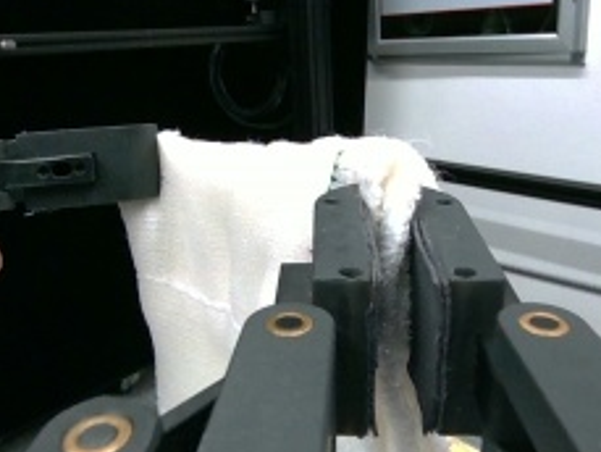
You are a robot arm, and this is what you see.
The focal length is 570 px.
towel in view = Yes
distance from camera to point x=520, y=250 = 4.9 feet
